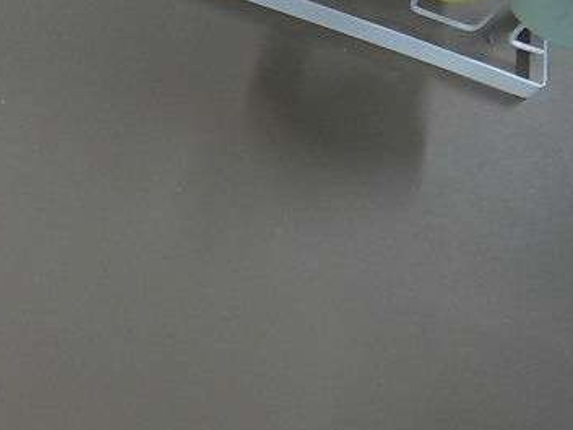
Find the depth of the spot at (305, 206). about 38 centimeters
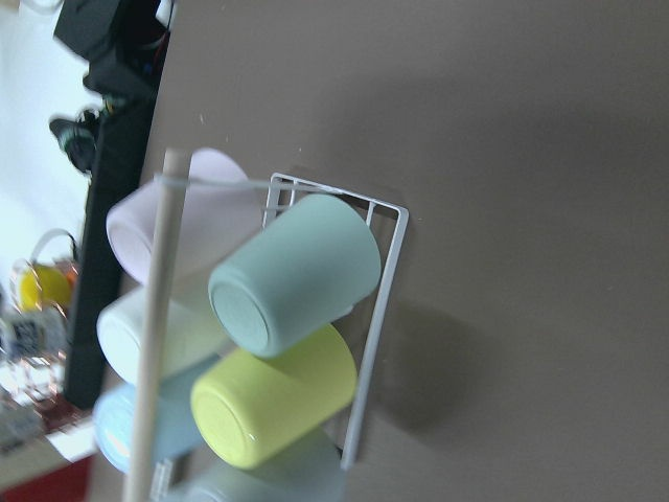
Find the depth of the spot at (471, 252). about 34 centimeters
